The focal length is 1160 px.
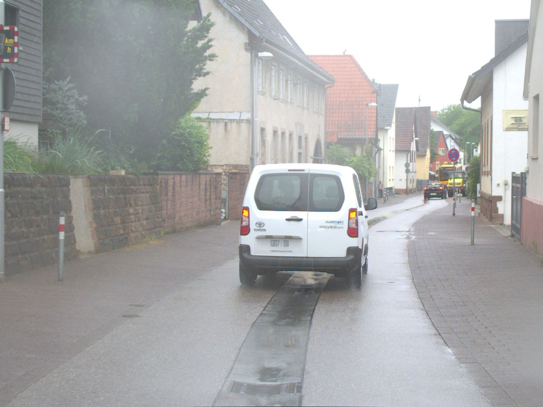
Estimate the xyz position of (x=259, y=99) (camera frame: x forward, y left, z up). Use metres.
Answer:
(45.63, 0.47, 4.06)

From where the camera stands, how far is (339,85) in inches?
2601

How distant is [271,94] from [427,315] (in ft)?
113

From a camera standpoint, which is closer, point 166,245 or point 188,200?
point 166,245

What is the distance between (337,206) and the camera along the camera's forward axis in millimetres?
16062

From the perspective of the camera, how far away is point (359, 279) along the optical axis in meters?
16.1

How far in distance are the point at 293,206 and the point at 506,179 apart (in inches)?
925

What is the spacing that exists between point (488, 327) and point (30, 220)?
7.82 m

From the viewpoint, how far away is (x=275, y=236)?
16.2 meters

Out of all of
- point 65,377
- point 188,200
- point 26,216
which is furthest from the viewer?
point 188,200

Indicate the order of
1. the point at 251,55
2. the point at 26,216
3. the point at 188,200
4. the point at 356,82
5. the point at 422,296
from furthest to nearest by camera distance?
1. the point at 356,82
2. the point at 251,55
3. the point at 188,200
4. the point at 26,216
5. the point at 422,296

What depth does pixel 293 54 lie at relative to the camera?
50.8m

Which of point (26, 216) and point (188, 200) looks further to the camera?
point (188, 200)

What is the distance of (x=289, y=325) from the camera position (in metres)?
16.1

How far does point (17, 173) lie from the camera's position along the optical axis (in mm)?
17143

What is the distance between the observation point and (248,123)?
149 feet

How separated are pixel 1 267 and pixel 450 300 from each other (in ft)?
19.8

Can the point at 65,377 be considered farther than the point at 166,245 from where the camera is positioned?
No

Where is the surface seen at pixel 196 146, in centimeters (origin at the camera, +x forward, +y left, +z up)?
(3065, 199, 150)

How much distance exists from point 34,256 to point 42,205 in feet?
3.13

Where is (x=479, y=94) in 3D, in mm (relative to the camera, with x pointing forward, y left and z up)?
(46468, -8308, 4327)

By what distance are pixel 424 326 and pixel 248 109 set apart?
110 feet

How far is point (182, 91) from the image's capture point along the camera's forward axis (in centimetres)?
2530
